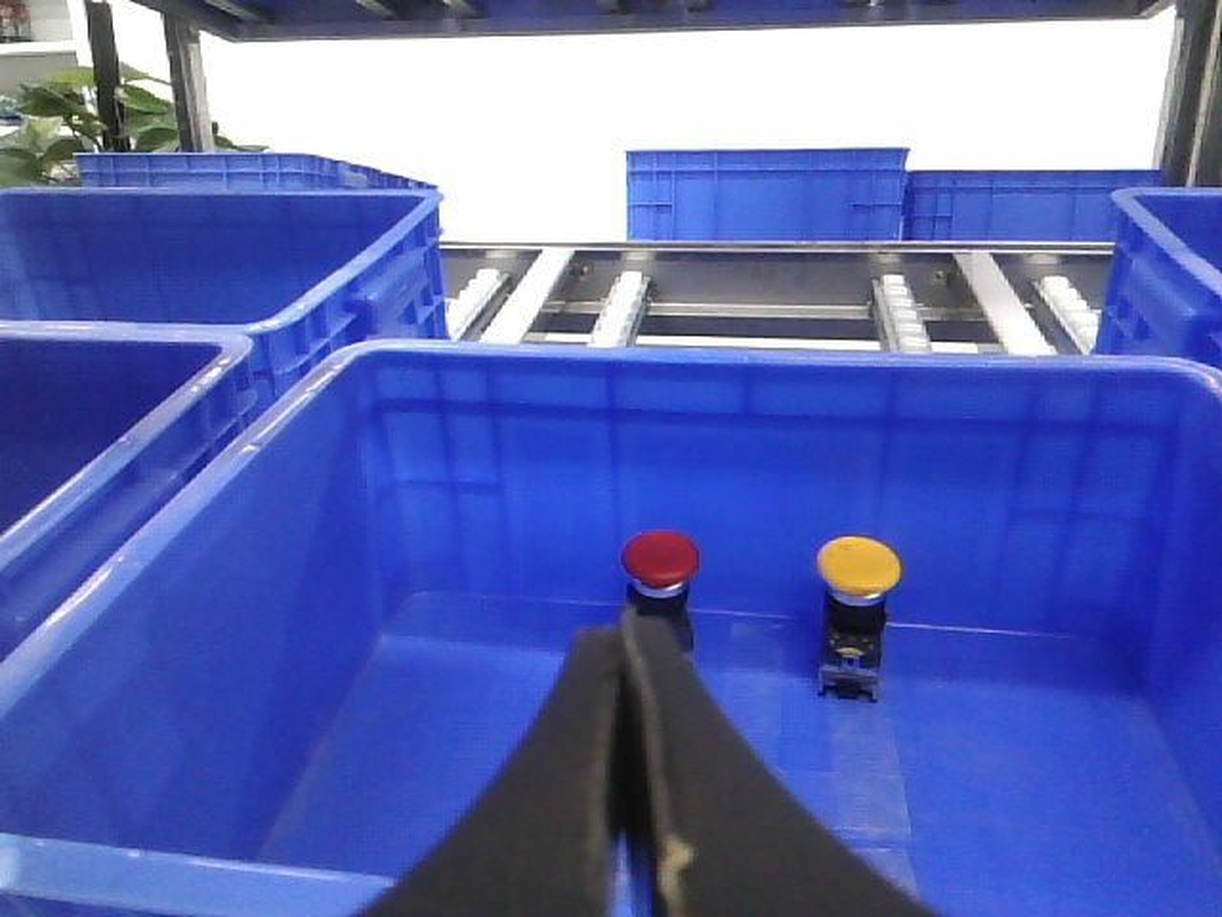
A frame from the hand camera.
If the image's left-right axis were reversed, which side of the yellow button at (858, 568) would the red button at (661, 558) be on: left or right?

right

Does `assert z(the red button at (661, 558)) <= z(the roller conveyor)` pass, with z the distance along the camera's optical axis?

yes

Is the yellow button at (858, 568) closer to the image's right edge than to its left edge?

yes

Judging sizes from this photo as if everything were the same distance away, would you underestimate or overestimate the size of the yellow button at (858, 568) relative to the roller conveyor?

overestimate

